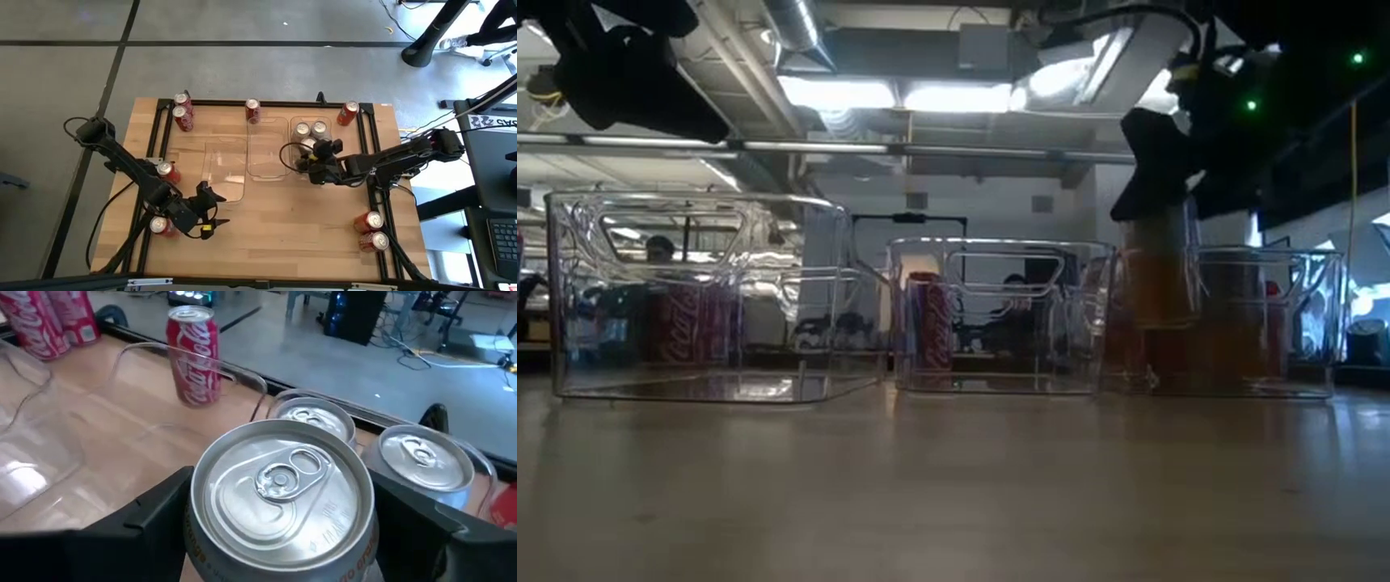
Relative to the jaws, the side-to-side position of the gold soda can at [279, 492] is 5 mm to the left.
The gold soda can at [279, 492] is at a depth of 80 mm.
